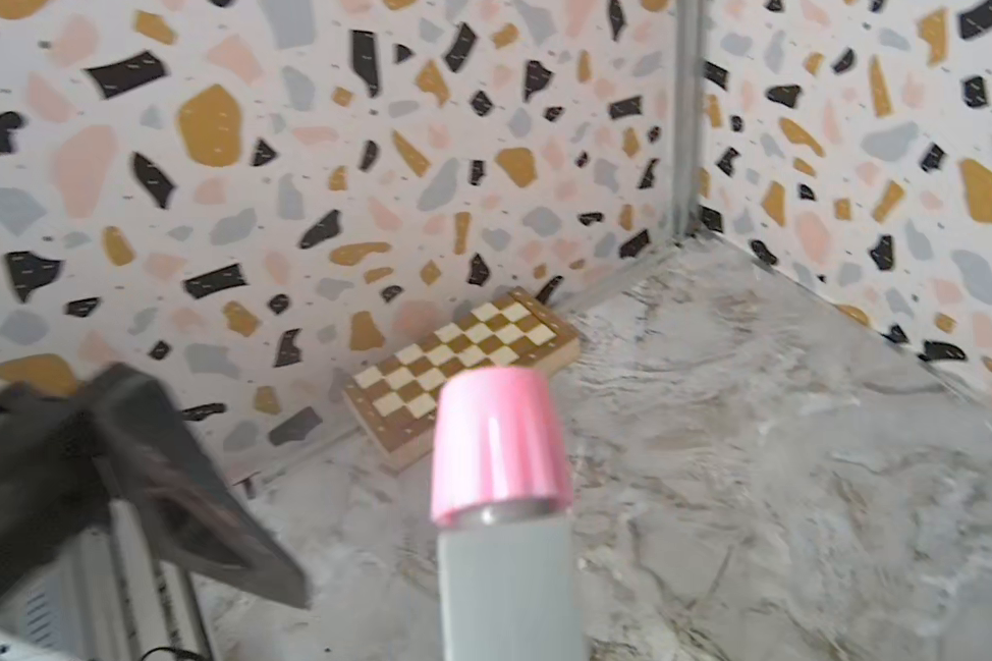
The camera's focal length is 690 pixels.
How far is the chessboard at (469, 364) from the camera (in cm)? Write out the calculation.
Real size ≈ 24.2 cm
Endpoints: (366, 430), (553, 312)
Apparent size = √((553 - 366)² + (430 - 312)²) = 221 px
Depth = focal length × real size / apparent size = 690 × 24.2 / 221 = 75.6 cm
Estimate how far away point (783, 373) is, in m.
0.743
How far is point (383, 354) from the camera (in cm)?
80.7
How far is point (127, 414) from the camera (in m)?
0.201
